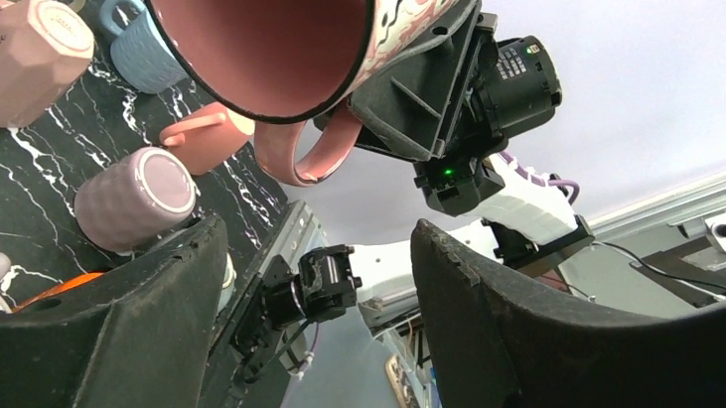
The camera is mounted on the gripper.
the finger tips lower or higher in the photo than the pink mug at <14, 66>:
lower
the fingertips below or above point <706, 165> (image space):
below
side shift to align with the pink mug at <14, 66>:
253 mm to the left
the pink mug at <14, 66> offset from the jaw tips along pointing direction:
211 mm
